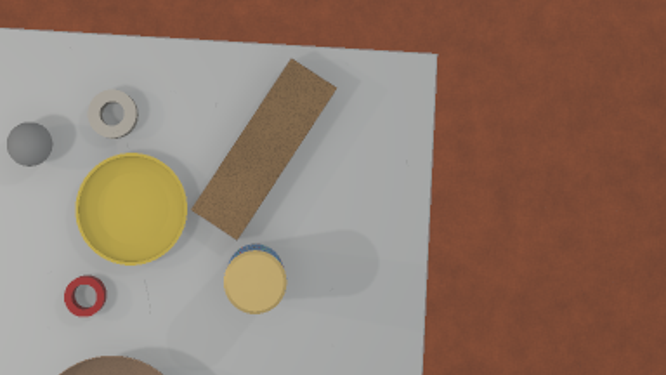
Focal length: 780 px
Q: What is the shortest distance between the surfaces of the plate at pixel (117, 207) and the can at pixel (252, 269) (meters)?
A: roughly 0.071 m
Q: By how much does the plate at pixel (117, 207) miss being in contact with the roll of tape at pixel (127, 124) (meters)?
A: roughly 0.022 m
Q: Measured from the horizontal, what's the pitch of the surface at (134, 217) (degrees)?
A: roughly 0 degrees
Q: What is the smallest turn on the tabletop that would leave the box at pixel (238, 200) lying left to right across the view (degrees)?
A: roughly 57 degrees
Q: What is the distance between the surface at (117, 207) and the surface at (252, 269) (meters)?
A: roughly 0.219 m
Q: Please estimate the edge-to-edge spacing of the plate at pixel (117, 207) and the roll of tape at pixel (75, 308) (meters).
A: roughly 0.029 m
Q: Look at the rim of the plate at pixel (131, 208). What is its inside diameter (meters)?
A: roughly 0.136 m
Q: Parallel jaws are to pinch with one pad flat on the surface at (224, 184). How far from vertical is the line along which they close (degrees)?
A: roughly 0 degrees
